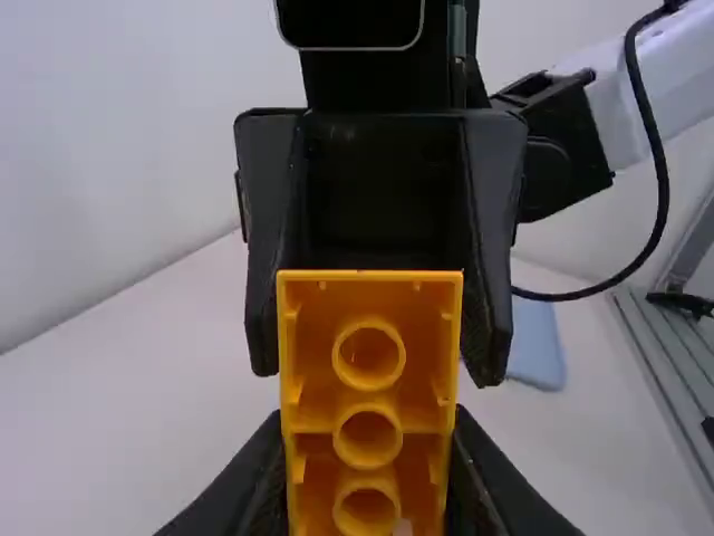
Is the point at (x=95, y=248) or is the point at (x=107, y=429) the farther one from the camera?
The point at (x=95, y=248)
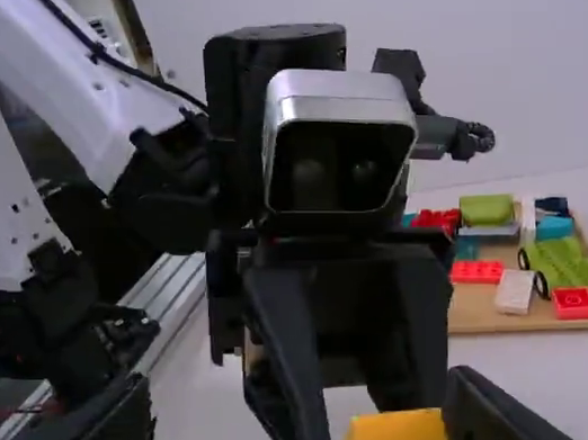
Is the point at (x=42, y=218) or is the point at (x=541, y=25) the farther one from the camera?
The point at (x=541, y=25)
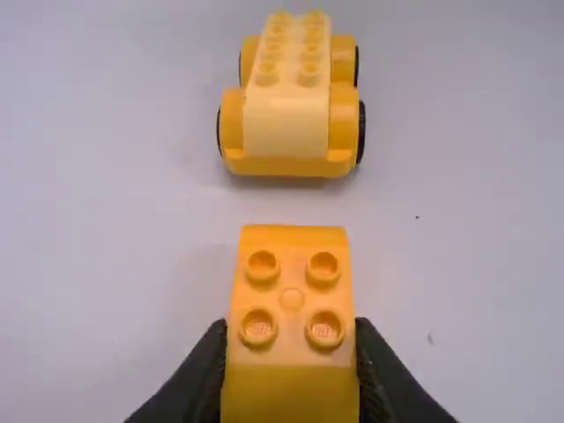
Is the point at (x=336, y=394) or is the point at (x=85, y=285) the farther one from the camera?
The point at (x=85, y=285)
